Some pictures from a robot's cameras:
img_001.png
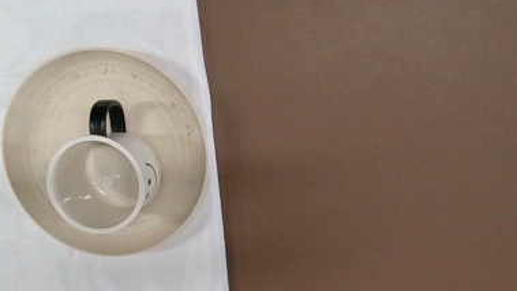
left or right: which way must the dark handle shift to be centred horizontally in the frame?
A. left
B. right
B
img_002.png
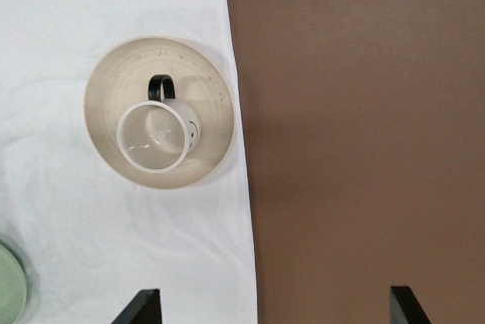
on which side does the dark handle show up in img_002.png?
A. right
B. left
B
